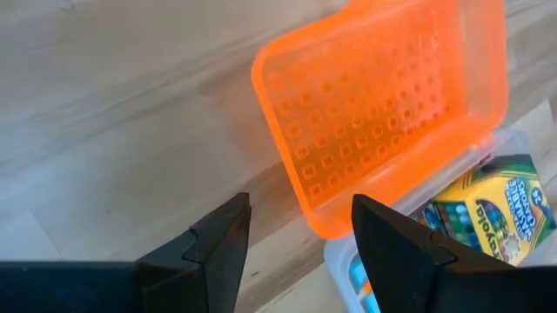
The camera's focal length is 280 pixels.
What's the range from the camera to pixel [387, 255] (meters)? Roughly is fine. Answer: 0.08 meters
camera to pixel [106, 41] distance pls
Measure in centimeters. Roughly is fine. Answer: 16 centimeters
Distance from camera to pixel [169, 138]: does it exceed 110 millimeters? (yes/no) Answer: yes
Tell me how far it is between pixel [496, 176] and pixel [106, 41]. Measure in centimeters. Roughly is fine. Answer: 30 centimeters
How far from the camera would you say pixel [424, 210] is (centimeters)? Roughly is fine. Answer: 24 centimeters
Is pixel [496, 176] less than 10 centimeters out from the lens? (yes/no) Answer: no
